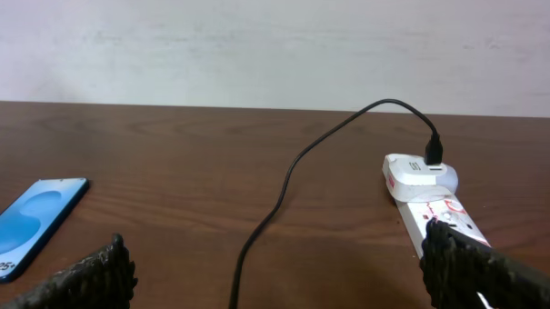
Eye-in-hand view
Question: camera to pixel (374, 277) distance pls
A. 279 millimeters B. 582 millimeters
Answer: A. 279 millimeters

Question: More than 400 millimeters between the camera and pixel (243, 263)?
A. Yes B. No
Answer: B. No

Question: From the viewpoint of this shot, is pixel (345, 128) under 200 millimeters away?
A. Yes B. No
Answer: B. No

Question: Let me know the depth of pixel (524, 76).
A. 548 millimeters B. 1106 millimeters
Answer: A. 548 millimeters

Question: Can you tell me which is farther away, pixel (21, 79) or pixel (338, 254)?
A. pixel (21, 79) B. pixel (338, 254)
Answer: A. pixel (21, 79)

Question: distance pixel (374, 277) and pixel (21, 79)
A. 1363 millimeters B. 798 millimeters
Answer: B. 798 millimeters

